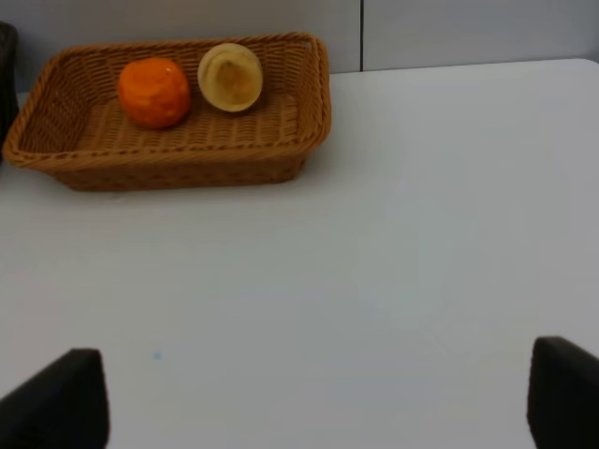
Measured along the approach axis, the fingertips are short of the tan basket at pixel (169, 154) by 363 mm.
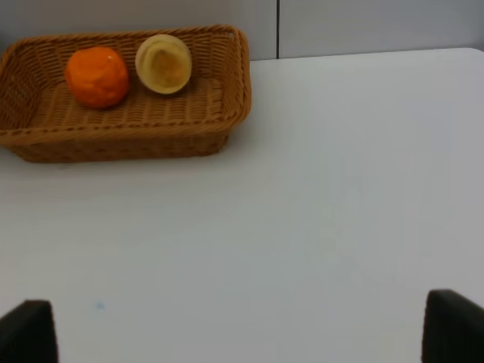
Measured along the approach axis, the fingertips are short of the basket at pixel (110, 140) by 378 mm.
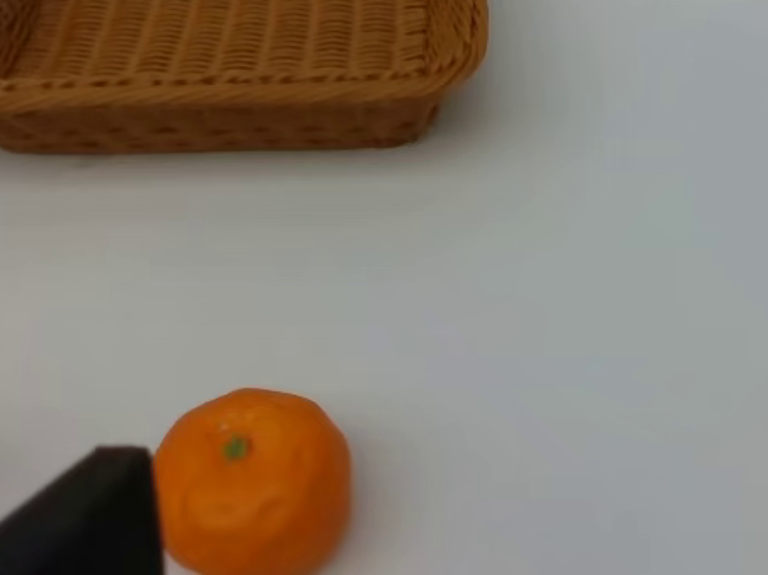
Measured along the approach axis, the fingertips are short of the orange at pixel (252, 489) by 196 mm.
